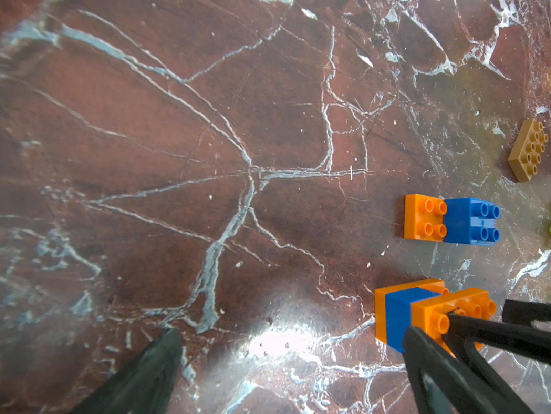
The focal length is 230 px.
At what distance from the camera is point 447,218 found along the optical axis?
0.563 ft

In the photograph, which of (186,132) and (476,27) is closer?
(186,132)

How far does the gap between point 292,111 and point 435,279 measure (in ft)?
0.541

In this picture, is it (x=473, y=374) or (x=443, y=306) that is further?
(x=443, y=306)

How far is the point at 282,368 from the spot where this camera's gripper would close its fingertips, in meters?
0.051

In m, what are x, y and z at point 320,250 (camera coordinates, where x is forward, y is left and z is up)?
(0.143, -0.029, -0.026)

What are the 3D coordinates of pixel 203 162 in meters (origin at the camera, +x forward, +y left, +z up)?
(0.120, 0.036, 0.021)

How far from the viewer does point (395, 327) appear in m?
0.142

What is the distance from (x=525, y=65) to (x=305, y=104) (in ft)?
1.037

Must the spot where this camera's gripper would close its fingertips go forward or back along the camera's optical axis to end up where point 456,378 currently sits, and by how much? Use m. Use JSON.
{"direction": "back", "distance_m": 0.033}

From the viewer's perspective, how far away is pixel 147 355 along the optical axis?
0.080 m

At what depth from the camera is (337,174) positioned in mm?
150

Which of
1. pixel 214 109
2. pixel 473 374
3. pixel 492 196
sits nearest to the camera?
pixel 473 374

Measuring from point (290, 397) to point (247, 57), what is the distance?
18.3 cm

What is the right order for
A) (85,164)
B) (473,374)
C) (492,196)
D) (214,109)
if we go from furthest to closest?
(492,196) > (214,109) > (85,164) > (473,374)

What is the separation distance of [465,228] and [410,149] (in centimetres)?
6.7

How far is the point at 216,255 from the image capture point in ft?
0.396

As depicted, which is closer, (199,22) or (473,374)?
(473,374)

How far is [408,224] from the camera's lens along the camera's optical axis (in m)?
0.167

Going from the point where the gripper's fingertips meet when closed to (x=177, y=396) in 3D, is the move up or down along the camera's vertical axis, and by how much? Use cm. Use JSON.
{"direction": "down", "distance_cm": 3.3}

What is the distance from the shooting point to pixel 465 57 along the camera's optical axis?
0.210 meters

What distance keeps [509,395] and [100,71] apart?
0.738ft

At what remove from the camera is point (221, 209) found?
123mm

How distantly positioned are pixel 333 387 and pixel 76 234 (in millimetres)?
157

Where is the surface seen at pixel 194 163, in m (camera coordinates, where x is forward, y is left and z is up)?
(0.119, 0.040, 0.020)

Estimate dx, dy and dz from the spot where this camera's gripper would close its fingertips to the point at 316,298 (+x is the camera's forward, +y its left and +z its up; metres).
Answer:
(0.046, -0.019, -0.002)

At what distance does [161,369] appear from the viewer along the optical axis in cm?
8.4
